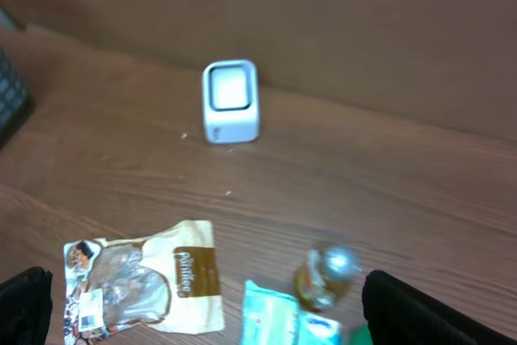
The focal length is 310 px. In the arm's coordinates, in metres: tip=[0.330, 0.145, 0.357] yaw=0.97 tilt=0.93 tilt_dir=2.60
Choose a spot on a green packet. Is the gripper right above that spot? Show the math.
Green packet: pixel (278, 324)
Going straight down, the gripper lands at: (237, 328)
Offset right in the image ≈ 0.052 m
Offset up in the image ≈ 0.004 m
Image right, in the arm's axes = (cos(yaw), sin(yaw)) = (cos(0.97), sin(0.97)) = (0.565, 0.825)
Image up, in the arm's axes = (-sin(yaw), cos(yaw)) = (-0.825, 0.565)
Move = offset right × image right + offset up × image up = 0.052 × (0.565, 0.825) + 0.004 × (-0.825, 0.565) = (0.026, 0.045) m
Target = tip + move = (0.330, 0.145) + (0.026, 0.045) = (0.356, 0.190) m
Distance to move = √(0.026² + 0.045²) = 0.052 m
Lined up (within 0.02 m)? 0.052 ≥ 0.02, so no
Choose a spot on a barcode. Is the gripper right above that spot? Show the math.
Barcode: pixel (88, 322)
Going straight down, the gripper lands at: (237, 328)
Offset right in the image ≈ -0.198 m
Offset up in the image ≈ 0.004 m
Image right, in the arm's axes = (cos(yaw), sin(yaw)) = (cos(0.97), sin(0.97)) = (0.565, 0.825)
Image up, in the arm's axes = (-sin(yaw), cos(yaw)) = (-0.825, 0.565)
Move = offset right × image right + offset up × image up = -0.198 × (0.565, 0.825) + 0.004 × (-0.825, 0.565) = (-0.115, -0.161) m
Target = tip + move = (0.330, 0.145) + (-0.115, -0.161) = (0.215, -0.016) m
Distance to move = √((-0.115)² + (-0.161)²) = 0.198 m
Lined up (within 0.02 m)? 0.198 ≥ 0.02, so no
